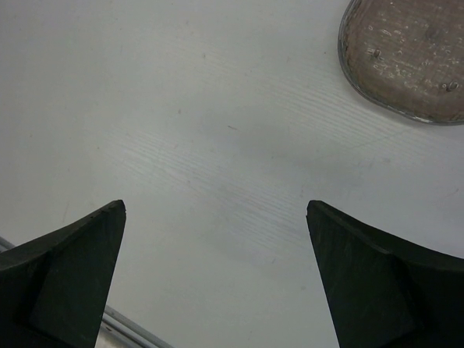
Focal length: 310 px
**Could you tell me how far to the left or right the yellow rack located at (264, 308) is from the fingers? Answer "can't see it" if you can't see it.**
can't see it

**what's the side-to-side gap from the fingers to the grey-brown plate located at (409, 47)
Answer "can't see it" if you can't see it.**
Roughly 16.4 centimeters right for the grey-brown plate located at (409, 47).

